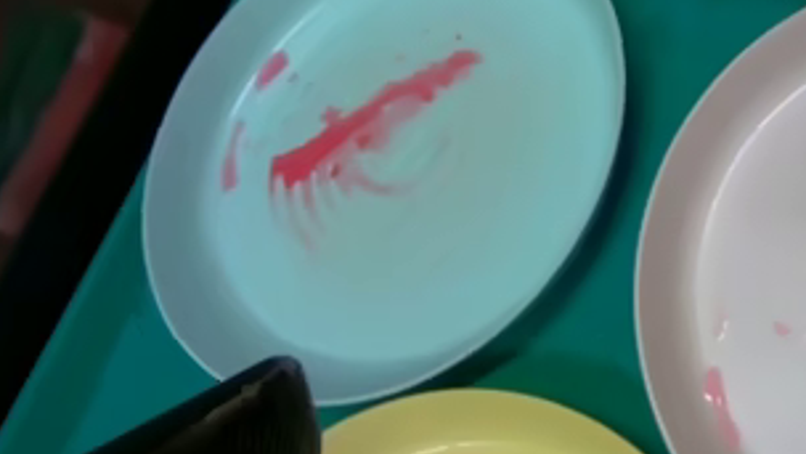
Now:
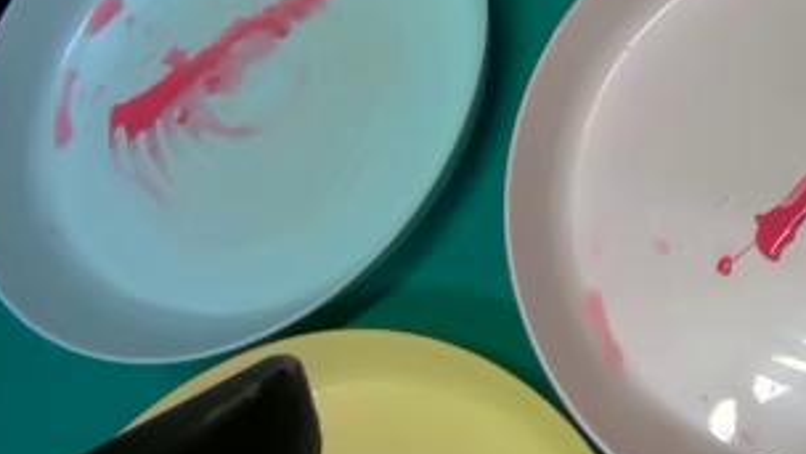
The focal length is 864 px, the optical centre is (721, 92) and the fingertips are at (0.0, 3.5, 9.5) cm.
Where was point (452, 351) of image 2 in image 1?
[576, 418]
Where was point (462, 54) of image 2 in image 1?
[597, 130]
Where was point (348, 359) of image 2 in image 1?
[475, 417]
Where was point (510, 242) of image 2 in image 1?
[638, 316]
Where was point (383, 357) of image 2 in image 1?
[509, 417]
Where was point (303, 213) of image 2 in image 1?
[441, 272]
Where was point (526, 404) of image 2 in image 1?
out of view
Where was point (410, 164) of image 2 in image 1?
[544, 232]
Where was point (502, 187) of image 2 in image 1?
[632, 261]
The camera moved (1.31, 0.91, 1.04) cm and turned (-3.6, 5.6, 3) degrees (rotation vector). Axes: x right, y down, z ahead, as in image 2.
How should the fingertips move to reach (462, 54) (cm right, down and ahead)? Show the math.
In image 1: (597, 130)
Lens distortion: small
Without the rotation = (597, 130) rotated by (3.6, -5.6, -3) degrees = (510, 85)
Parallax in x = 510 − 462 = 48 px
Pixels from centre = 510 − 721 = -211 px
Depth = (focal length × move right − pixels from centre × move ahead) / parallax = (864 × 1.31 − (-211) × 1.04) / 48 = (1131.84 − (-219.44)) / 48 = 1351.28 / 48 = 28.2 cm
Right of the camera = (x − centre x) × depth / focal length = (462 − 721) × 28.2 / 864 = -8.5 cm
Down from the camera = (y − centre y) × depth / focal length = (54 − 92) × 28.2 / 864 = -1.2 cm
Offset = (right, down, depth) − fingertips = (-8.5, -1.2, 28.2) − (0.0, 3.5, 9.5) = (-8.5, -4.7, 18.7) cm
Between the fingers? no
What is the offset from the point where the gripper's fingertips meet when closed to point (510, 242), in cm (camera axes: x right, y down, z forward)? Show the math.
In image 1: (638, 316)
Lens distortion: small
Without the rotation = (638, 316) rotated by (3.6, -5.6, -3) degrees = (564, 268)
Parallax in x = 564 − 510 = 54 px
Pixels from centre = 564 − 721 = -157 px
Depth = (focal length × move right − pixels from centre × move ahead) / parallax = (864 × 1.31 − (-157) × 1.04) / 54 = (1131.84 − (-163.28)) / 54 = 1295.12 / 54 = 24.0 cm
Right of the camera = (x − centre x) × depth / focal length = (510 − 721) × 24.0 / 864 = -5.9 cm
Down from the camera = (y − centre y) × depth / focal length = (242 − 92) × 24.0 / 864 = 4.2 cm
Offset = (right, down, depth) − fingertips = (-5.9, 4.2, 24.0) − (0.0, 3.5, 9.5) = (-5.9, 0.7, 14.5) cm
Between the fingers? no
